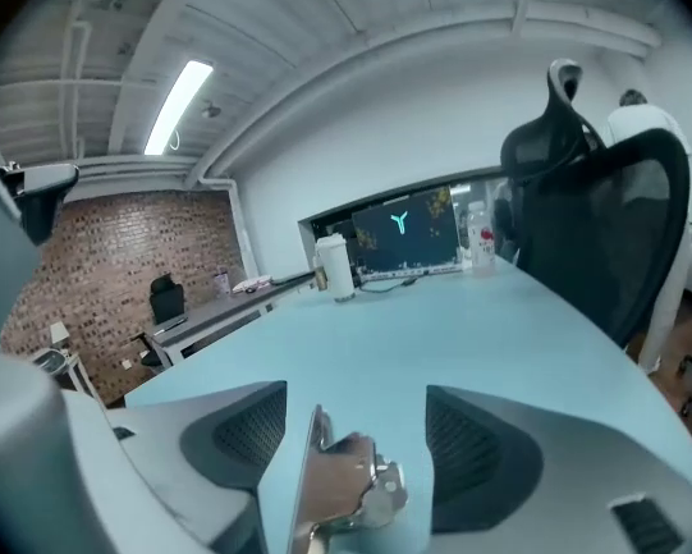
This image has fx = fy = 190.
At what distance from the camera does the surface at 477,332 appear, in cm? 24.6
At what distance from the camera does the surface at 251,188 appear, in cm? 241.7
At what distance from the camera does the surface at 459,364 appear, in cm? 19.9
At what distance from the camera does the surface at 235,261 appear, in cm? 267.5
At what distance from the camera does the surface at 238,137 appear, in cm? 176.9
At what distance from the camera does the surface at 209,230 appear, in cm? 237.2
